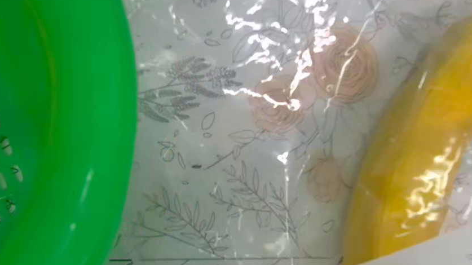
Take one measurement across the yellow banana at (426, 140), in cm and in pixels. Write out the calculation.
Real span ≈ 3.7 cm
Edges: (379, 122), (462, 154)
Span in pixels = √((462 − 379)² + (154 − 122)²) = 89 px
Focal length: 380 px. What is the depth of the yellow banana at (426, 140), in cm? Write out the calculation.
Distance from the camera = focal length × real span ÷ span in pixels = 380 × 3.7 ÷ 89 = 15.8 cm
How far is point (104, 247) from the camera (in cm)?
6.5
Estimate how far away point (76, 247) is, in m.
0.06
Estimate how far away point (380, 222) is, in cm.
14.9
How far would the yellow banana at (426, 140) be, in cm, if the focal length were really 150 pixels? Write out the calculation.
Distance from the camera = focal length × real span ÷ span in pixels = 150 × 3.7 ÷ 89 = 6.2 cm
